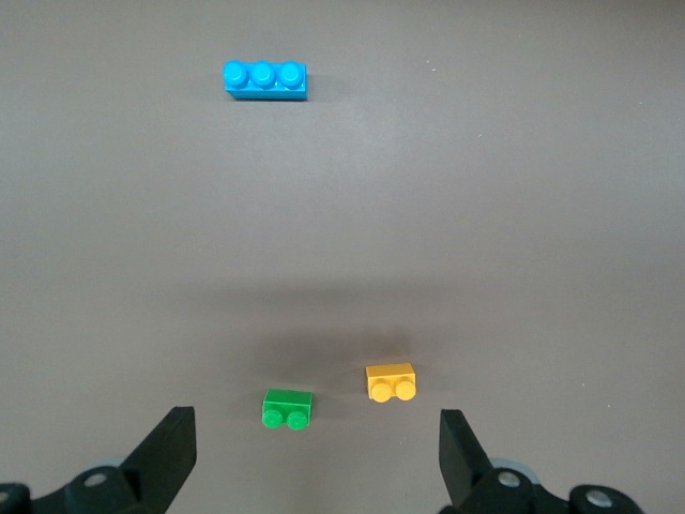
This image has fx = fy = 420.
distance camera the blue three-stud brick seen at <264, 79>
Options: 47.2cm | 22.5cm

47.2cm

Judging by the image, how wide do you think the green two-stud brick seen at <288, 407> is?
Options: 3.2cm | 6.3cm

6.3cm

How long would a straight line from the blue three-stud brick seen at <264, 79> to the green two-stud brick seen at <288, 407> be?
Options: 40.5cm | 22.1cm | 74.3cm | 136.2cm

40.5cm

In the real world, how wide is the yellow block seen at <392, 382>?
Options: 12.4cm | 3.3cm | 1.7cm | 6.4cm

6.4cm

